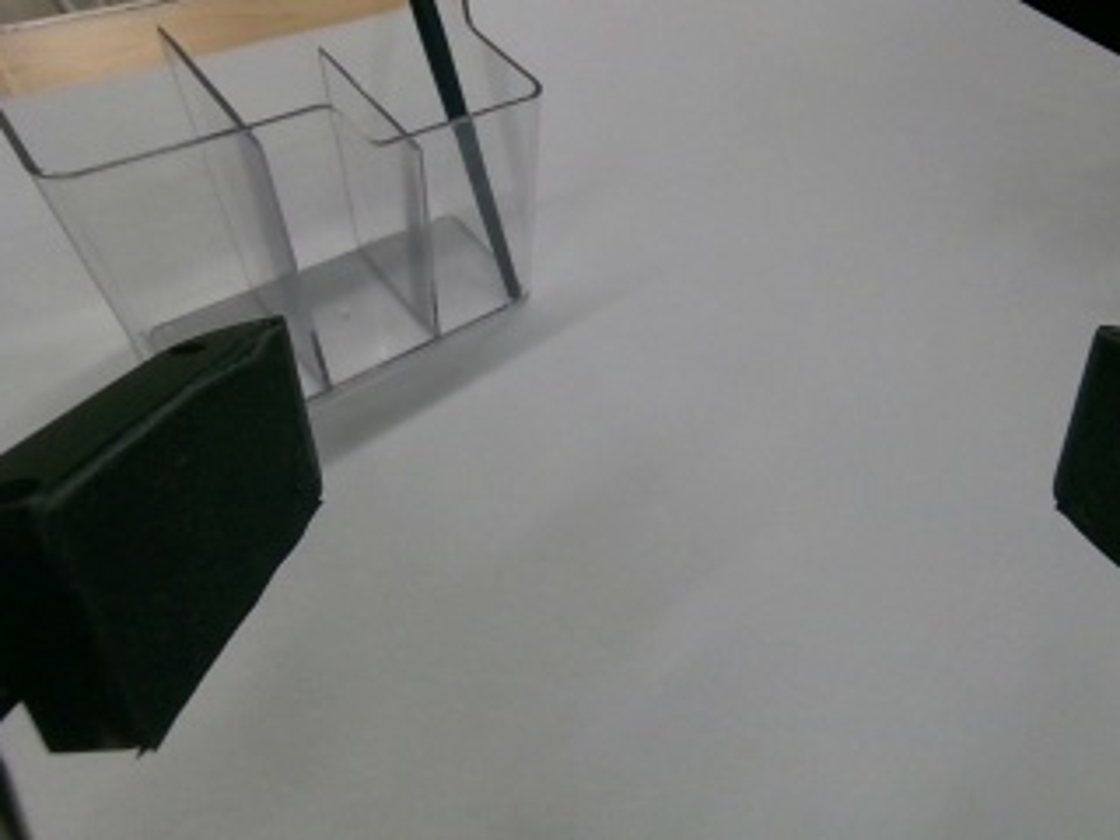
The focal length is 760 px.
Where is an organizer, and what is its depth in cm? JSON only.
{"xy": [264, 183], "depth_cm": 18.2}
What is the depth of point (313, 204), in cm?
19.6
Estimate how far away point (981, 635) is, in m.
0.234
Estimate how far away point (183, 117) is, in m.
0.214
